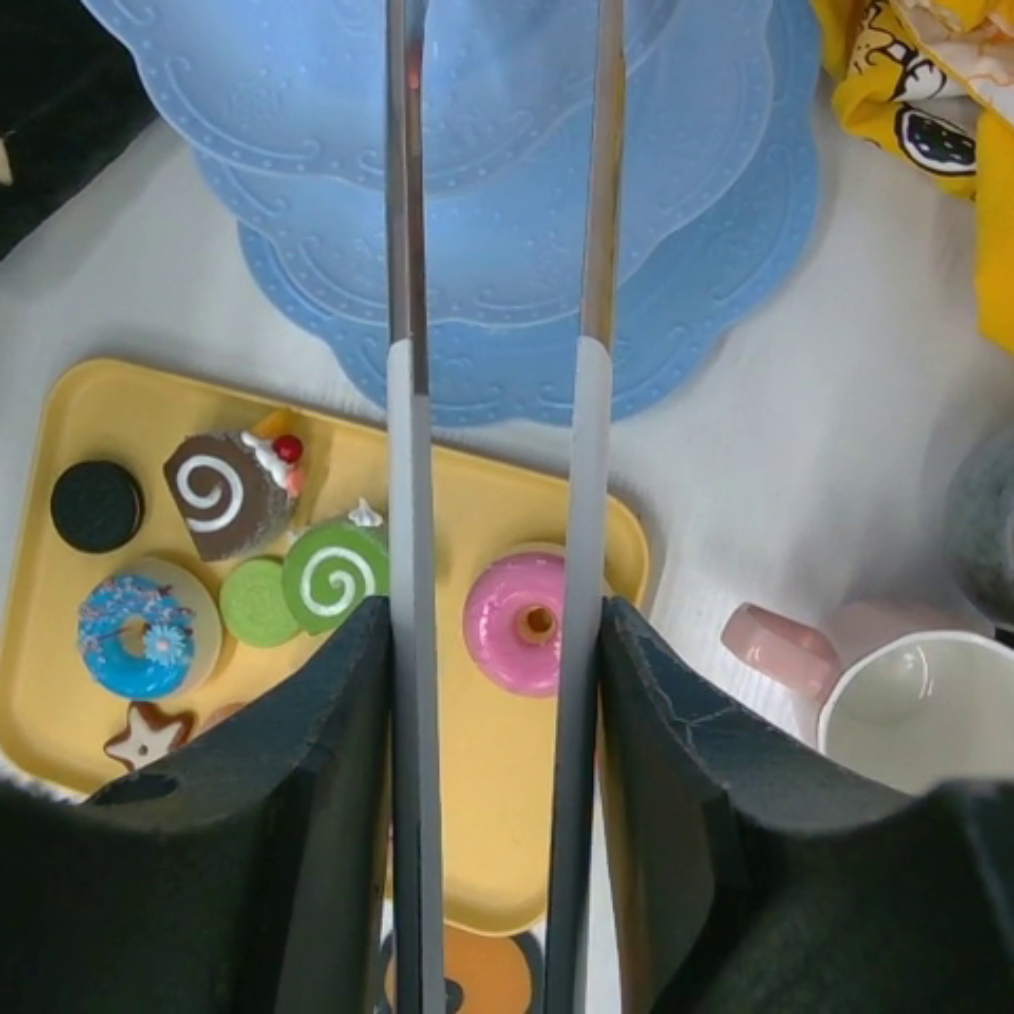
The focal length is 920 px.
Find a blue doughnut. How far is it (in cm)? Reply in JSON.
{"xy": [127, 596], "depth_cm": 42.8}
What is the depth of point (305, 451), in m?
0.426
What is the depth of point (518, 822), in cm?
43.8
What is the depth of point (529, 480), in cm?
42.1
